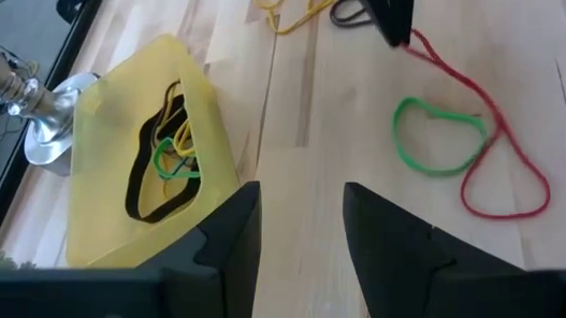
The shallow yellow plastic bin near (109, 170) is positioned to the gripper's left.
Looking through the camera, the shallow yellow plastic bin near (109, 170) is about 0.333 meters away.
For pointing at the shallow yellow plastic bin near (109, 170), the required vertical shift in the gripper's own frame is down.
